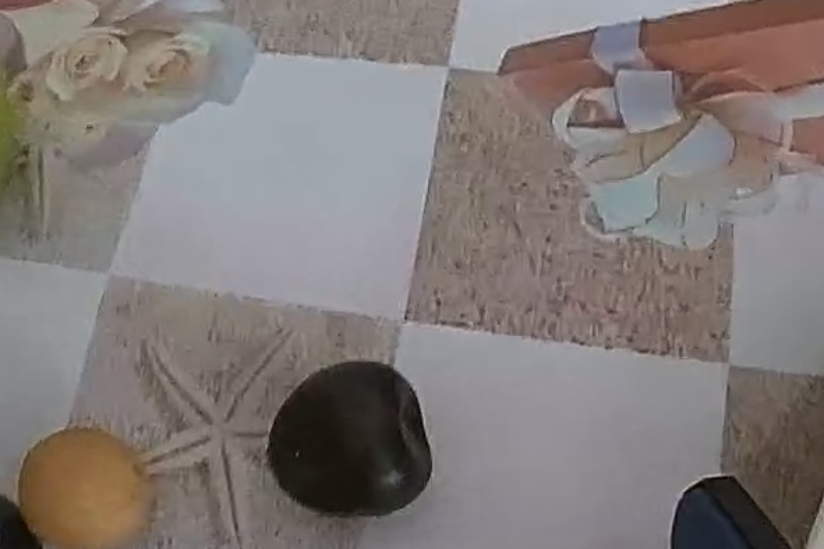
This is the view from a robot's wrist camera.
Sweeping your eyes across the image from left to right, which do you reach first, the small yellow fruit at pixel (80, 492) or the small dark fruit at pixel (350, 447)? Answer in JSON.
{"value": "the small yellow fruit"}

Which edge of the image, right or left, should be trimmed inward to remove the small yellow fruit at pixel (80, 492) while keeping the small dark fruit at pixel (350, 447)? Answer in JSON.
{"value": "left"}

